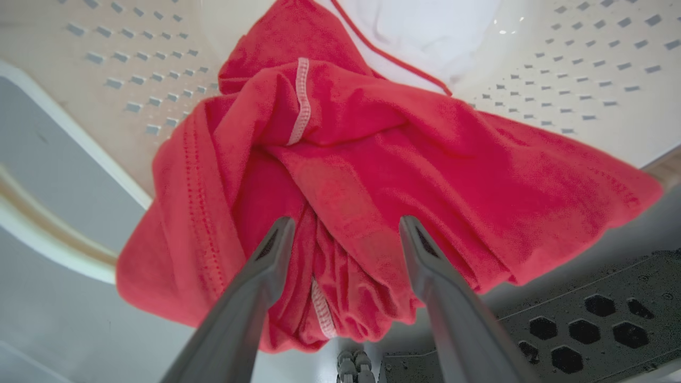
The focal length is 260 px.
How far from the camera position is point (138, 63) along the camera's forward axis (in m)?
0.14

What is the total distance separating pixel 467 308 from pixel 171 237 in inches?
4.20

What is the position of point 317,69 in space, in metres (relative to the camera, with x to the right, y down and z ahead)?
(-0.013, -0.075, 0.144)

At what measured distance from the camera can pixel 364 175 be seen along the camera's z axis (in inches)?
5.47

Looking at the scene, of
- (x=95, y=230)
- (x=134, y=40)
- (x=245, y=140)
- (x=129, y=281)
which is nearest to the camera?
(x=129, y=281)

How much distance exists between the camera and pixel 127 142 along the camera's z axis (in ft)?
0.40

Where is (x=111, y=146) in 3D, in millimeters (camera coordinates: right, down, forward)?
(-105, -26, 115)

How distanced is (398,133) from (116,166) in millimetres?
138

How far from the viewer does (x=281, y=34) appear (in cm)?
16.8

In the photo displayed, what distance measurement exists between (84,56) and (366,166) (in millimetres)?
144

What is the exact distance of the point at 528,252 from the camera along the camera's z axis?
10.3cm

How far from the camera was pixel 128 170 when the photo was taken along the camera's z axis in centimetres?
11.7

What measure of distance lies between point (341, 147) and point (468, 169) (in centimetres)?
6.8

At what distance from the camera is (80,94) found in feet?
0.36

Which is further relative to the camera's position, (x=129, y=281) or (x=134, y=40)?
(x=134, y=40)

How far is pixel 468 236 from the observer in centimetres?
11.3

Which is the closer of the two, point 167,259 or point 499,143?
point 167,259

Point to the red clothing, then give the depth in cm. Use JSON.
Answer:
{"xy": [372, 133], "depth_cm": 14.5}
